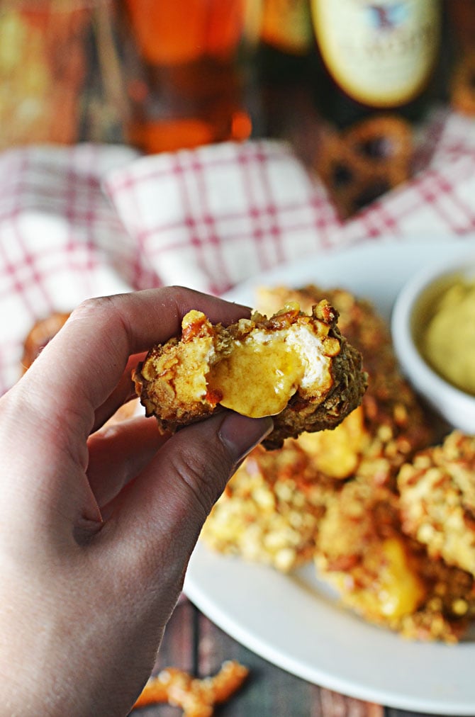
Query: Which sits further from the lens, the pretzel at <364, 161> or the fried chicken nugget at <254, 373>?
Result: The pretzel, I'd say.
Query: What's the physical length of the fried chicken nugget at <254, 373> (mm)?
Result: I'd guess 62 millimetres.
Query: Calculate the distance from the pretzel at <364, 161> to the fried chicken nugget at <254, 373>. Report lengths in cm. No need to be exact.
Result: It's about 33 centimetres.
